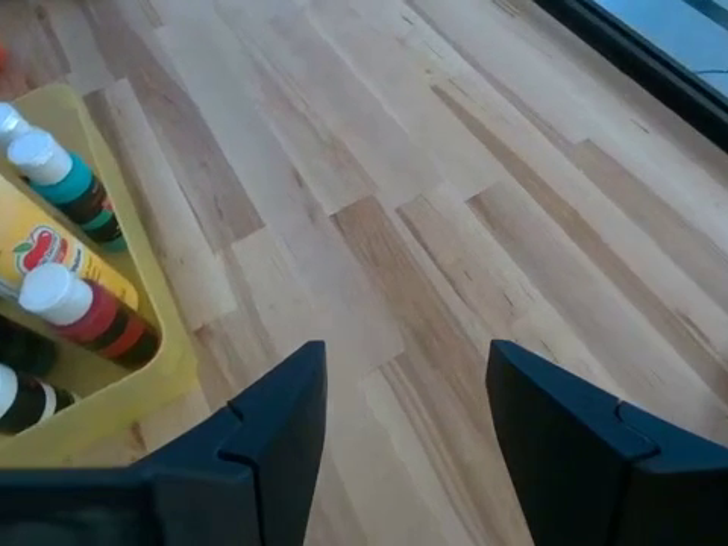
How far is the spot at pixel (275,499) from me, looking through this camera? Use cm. 6 cm, roughly.
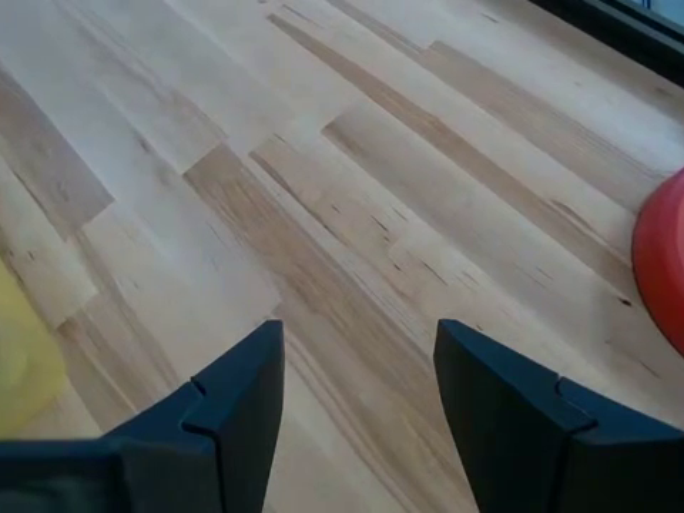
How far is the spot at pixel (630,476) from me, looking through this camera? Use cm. 5 cm, roughly.
